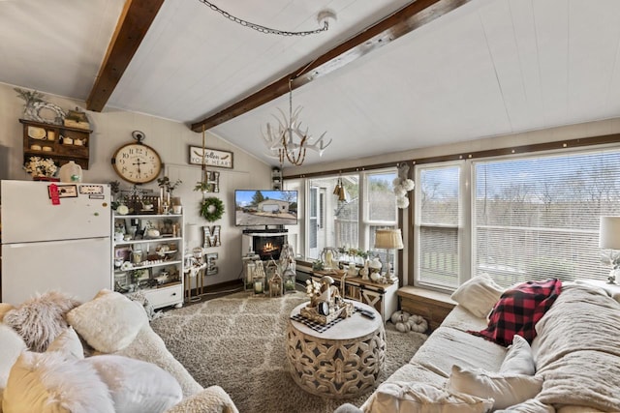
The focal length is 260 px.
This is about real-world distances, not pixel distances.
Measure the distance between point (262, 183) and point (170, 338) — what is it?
10.1ft

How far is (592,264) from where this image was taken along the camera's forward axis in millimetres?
2414

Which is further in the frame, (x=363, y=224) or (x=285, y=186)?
(x=285, y=186)

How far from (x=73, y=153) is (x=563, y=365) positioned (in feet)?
15.4

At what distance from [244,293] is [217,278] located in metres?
0.62

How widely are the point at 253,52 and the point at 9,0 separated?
1.55m

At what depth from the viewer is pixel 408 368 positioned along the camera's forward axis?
1.62 metres

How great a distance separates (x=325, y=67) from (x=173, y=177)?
306 cm

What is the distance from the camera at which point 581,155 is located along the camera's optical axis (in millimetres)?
2461

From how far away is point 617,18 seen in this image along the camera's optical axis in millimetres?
1497

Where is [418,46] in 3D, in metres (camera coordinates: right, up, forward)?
(0.84, 1.23, 1.96)

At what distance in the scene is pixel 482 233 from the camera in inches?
119

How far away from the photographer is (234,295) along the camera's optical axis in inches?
164

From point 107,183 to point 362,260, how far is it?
3786 millimetres

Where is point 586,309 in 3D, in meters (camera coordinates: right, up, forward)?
(1.59, -0.59, 1.46)

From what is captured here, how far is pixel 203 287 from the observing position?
4.32 metres

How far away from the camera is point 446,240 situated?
3.26m

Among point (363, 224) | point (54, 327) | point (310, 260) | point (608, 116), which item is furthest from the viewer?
point (310, 260)

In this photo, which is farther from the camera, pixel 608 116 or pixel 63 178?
pixel 63 178

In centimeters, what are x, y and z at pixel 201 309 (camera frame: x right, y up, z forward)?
(-151, -145, 357)

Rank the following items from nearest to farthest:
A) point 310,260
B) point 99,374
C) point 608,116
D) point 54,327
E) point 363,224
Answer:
point 99,374 → point 54,327 → point 608,116 → point 363,224 → point 310,260

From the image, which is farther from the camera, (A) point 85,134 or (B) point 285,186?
(B) point 285,186

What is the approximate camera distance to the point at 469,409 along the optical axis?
35.4 inches
